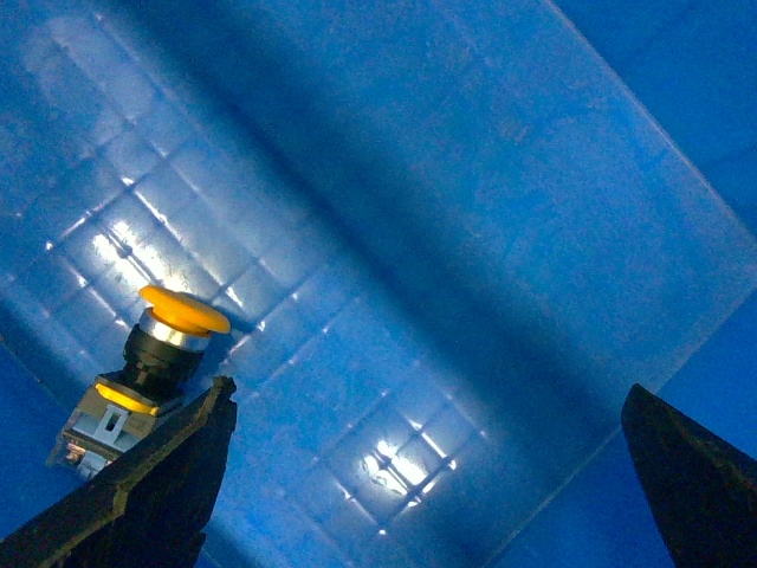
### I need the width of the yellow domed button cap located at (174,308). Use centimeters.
Around 1.4 cm across.

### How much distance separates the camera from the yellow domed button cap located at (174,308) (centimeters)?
About 18.5 cm from the camera.

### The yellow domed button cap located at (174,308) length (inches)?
I'd guess 1.4 in.

